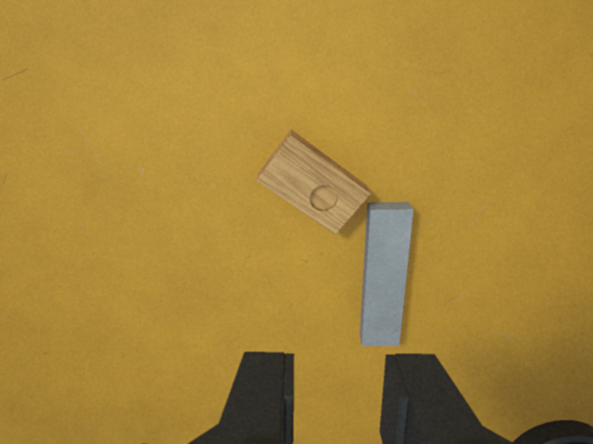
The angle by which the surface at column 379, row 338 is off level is 0 degrees.
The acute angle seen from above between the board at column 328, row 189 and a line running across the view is 37 degrees.
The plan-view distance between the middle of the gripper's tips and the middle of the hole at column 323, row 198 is 1.4 inches.
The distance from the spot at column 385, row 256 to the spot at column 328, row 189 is 2.5 inches.
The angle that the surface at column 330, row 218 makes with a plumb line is 90 degrees.
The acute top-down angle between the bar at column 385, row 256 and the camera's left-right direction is 90 degrees.
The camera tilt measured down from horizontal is 65 degrees.
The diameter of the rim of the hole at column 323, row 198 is 0.7 inches.
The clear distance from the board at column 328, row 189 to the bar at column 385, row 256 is 0.3 inches.
